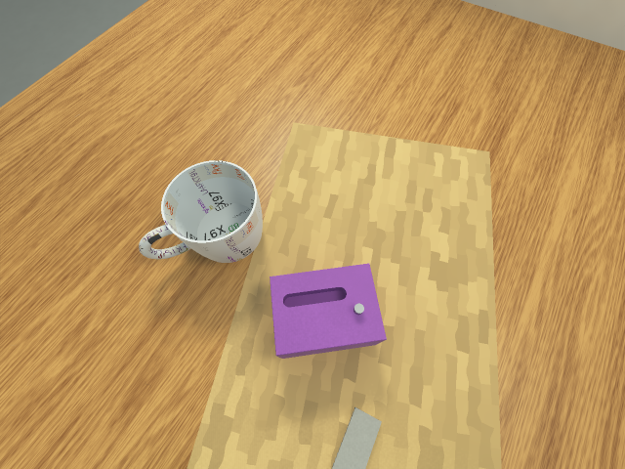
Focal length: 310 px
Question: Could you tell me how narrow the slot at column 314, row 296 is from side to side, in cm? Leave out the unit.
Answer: 1

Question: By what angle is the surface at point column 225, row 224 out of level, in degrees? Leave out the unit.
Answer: 0

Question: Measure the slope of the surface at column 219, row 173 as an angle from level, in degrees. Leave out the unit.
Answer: 88

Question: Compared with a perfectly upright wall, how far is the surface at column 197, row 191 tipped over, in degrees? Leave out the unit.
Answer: 5

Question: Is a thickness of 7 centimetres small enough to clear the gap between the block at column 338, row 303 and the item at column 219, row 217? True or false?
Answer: False

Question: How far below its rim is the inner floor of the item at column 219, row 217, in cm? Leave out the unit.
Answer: 7

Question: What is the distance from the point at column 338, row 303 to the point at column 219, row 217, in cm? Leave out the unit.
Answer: 18

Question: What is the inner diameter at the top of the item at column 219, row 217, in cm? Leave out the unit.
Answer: 8

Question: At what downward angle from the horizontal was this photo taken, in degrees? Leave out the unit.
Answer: 65

